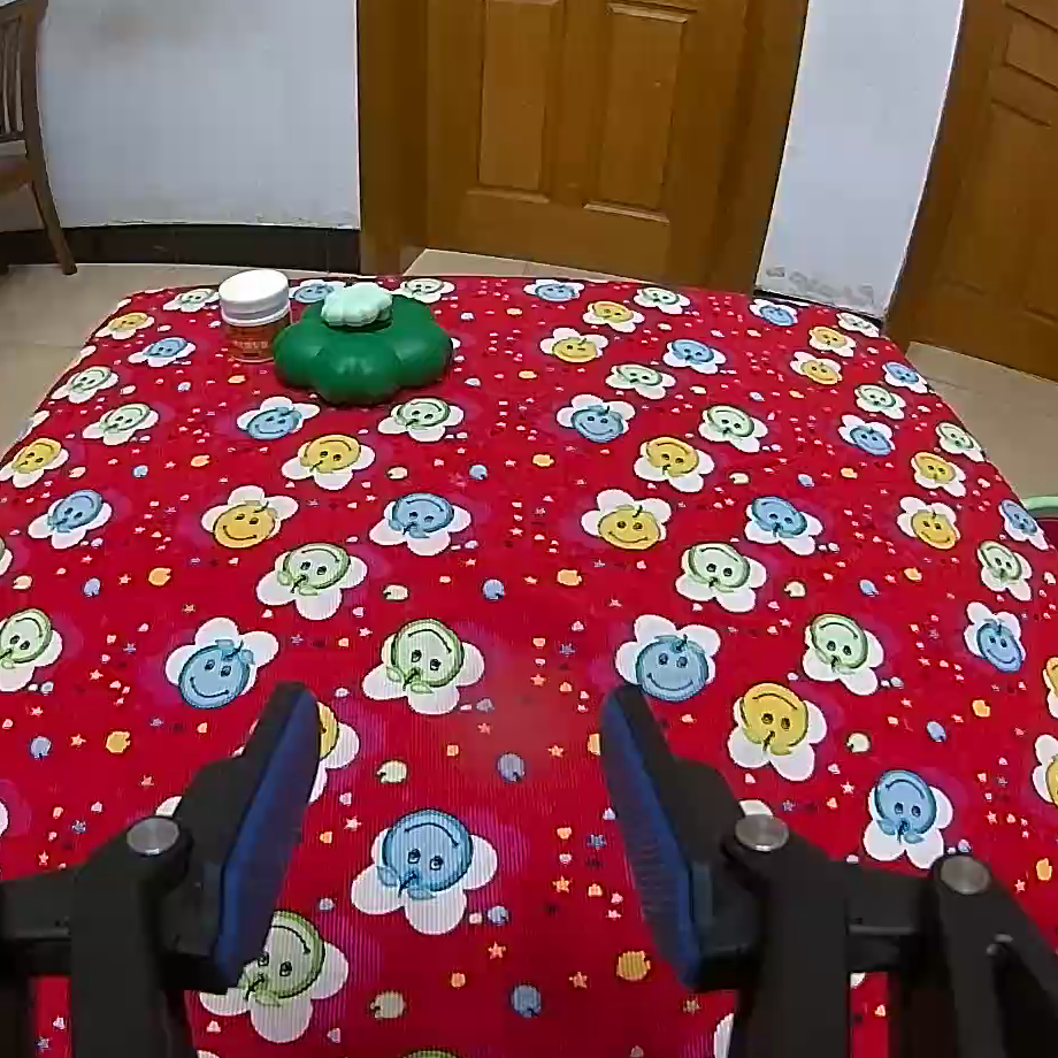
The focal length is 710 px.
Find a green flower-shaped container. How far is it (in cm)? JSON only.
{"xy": [351, 367], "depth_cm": 34.5}
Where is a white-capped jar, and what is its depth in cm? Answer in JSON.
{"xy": [255, 299], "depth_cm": 36.1}
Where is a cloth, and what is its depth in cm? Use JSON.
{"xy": [721, 501], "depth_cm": 30.5}
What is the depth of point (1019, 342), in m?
1.59
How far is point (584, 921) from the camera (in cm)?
17.2
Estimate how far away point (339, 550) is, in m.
0.28
